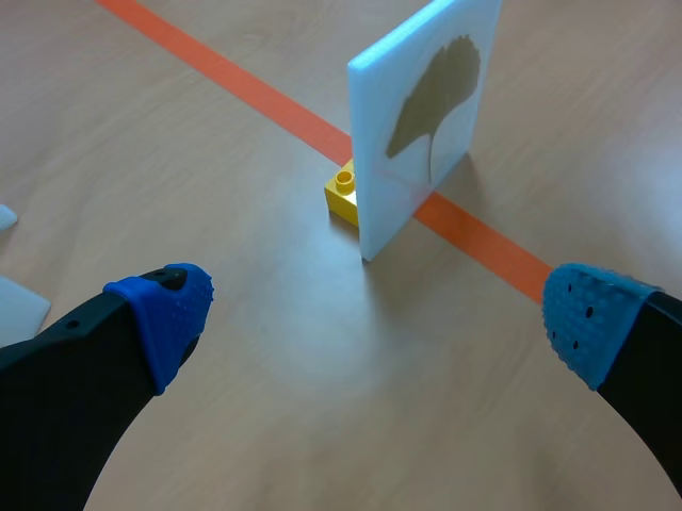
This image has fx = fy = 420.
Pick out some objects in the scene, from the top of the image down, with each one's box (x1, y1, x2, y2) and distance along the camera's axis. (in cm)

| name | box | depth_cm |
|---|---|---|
| white plastic piece | [348, 0, 502, 261] | 14.6 |
| yellow toy brick | [325, 161, 358, 227] | 19.9 |
| white plastic piece | [0, 204, 17, 231] | 22.8 |
| white plastic piece | [0, 276, 51, 347] | 19.1 |

